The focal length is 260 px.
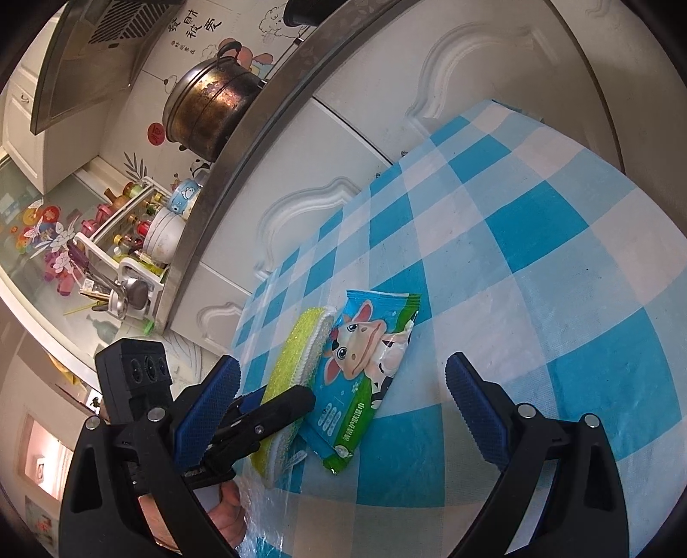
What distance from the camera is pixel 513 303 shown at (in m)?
0.117

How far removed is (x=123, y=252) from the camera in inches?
21.16

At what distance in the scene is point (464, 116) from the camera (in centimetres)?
26.5

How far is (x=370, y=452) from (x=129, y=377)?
0.161 metres

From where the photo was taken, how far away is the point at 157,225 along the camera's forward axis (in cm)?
49.5

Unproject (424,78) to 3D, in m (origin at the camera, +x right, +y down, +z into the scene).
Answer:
(0.105, -0.272, 0.260)

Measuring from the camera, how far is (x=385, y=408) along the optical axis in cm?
14.4

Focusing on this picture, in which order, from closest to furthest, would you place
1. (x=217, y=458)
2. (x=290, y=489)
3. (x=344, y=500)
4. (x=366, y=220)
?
1. (x=217, y=458)
2. (x=344, y=500)
3. (x=290, y=489)
4. (x=366, y=220)

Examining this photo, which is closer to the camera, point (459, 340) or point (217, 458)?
point (217, 458)

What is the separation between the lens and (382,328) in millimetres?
160

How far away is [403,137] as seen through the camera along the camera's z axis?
326 millimetres

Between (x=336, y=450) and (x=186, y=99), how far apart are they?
0.655 m

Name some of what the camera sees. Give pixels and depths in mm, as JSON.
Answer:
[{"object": "blue-and-white checked tablecloth", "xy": [537, 266], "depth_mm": 114}, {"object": "cartoon cow", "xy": [369, 371], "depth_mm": 146}]

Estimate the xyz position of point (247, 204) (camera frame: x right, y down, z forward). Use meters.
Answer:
(-0.167, -0.136, 0.419)

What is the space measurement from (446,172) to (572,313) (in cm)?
18.9

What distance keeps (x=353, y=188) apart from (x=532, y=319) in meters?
0.340

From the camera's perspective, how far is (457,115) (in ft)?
0.948

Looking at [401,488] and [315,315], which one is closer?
[401,488]
